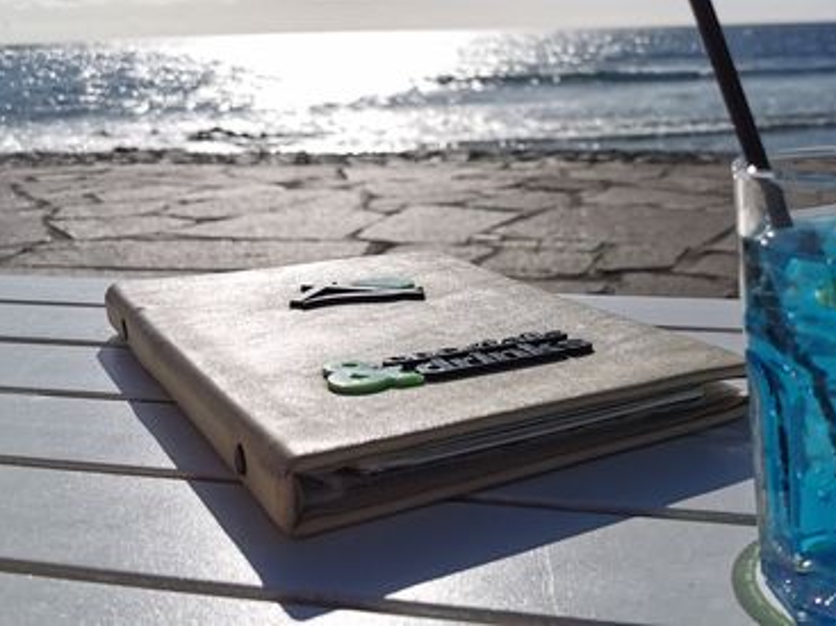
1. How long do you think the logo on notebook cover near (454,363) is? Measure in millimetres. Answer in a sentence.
The longest measurement of the logo on notebook cover near (454,363) is around 88 millimetres.
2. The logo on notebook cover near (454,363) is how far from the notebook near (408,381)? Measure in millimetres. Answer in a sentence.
Going straight from the notebook near (408,381) to the logo on notebook cover near (454,363) covers 23 millimetres.
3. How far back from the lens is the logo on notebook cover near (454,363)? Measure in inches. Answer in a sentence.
From where the picture was taken, the logo on notebook cover near (454,363) is about 24.1 inches away.
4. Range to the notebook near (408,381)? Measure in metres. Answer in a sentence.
The estimated depth of the notebook near (408,381) from the camera is 0.595 metres.
